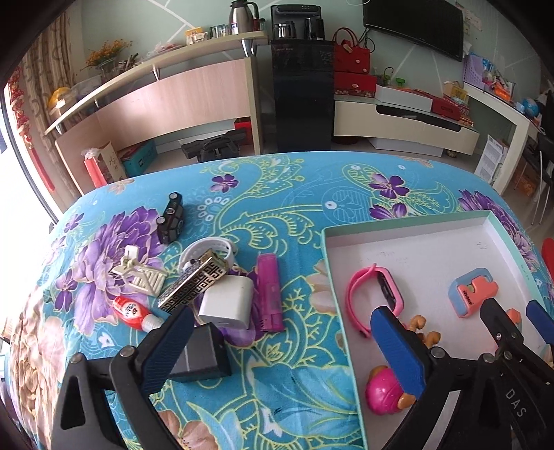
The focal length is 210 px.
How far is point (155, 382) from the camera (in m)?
0.060
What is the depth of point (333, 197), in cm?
27.3
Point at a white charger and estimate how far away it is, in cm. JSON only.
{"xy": [227, 303], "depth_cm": 16.9}
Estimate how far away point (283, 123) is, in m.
1.059
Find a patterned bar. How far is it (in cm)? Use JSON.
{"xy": [192, 284], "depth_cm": 17.1}
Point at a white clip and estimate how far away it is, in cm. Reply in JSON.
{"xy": [140, 273], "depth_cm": 17.7}
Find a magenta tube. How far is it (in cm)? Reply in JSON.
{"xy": [268, 293], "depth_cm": 19.0}
